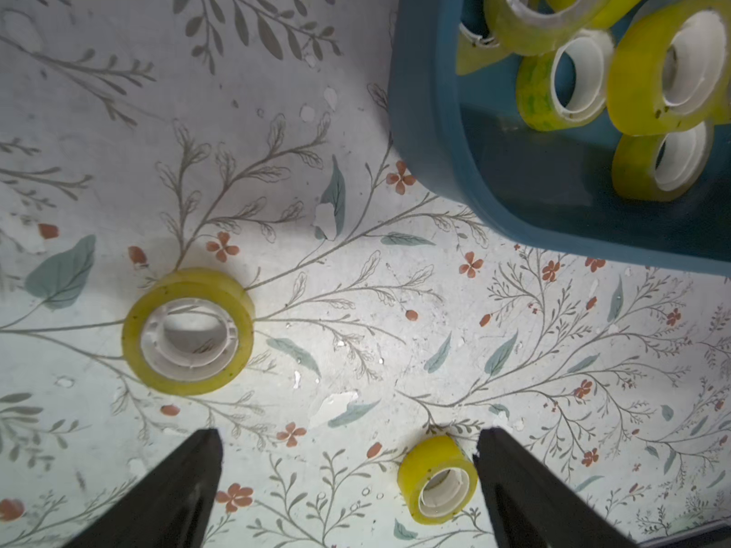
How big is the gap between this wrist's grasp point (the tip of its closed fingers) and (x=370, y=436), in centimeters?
10.6

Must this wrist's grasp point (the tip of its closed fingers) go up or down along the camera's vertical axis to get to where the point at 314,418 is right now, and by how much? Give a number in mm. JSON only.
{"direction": "down", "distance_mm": 28}

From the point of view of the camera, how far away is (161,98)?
0.386 ft

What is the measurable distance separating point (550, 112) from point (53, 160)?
0.21 metres

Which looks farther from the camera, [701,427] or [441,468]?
[701,427]

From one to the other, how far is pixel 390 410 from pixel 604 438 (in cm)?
20.5

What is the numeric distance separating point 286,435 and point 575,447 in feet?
0.77

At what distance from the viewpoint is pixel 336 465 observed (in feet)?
0.62

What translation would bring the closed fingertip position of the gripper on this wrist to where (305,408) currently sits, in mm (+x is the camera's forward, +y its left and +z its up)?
(77, 31, -21)

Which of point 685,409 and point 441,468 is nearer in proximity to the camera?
point 441,468

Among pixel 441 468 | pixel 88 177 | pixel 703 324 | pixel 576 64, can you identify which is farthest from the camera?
pixel 703 324

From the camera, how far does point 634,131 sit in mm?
152

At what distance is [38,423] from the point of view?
0.13 m

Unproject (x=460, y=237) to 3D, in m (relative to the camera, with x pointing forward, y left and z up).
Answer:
(0.173, -0.052, 0.019)

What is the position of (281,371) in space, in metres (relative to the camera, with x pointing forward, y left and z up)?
(0.162, 0.045, -0.048)

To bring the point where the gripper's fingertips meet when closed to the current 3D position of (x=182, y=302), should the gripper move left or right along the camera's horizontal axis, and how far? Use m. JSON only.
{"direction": "left", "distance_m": 0.075}

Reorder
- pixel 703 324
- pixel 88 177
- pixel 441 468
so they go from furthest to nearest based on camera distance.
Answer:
pixel 703 324, pixel 441 468, pixel 88 177

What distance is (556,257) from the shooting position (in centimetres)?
19.5

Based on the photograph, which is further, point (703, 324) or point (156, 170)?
point (703, 324)

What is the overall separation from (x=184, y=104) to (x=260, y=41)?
0.127ft

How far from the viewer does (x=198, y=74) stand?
0.12m

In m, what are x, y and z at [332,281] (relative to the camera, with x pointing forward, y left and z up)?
(0.158, 0.018, -0.004)

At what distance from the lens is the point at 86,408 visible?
0.14 m

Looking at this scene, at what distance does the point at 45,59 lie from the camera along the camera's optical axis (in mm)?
105

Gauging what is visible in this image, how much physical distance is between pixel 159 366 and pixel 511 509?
136mm

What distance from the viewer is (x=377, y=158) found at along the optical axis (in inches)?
5.85

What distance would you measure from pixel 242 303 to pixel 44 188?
8.4cm
